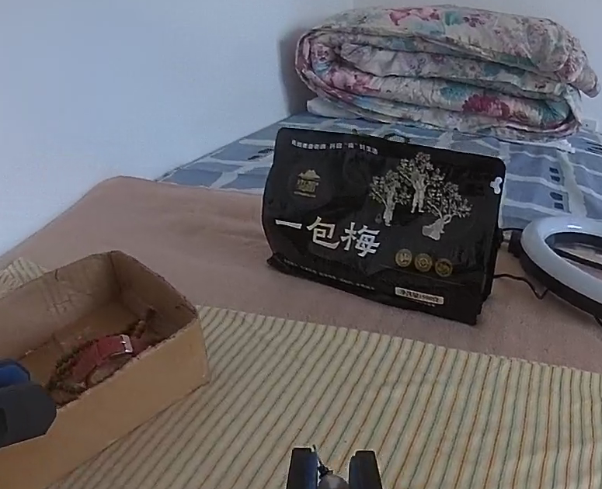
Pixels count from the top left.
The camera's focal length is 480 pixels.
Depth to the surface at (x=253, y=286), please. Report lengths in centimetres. 48.8 cm
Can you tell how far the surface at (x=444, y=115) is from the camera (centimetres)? 112.7 cm
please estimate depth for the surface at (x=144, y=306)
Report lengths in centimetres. 42.1 cm
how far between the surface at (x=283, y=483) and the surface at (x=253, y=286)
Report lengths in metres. 0.242 m
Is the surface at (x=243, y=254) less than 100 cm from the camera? yes
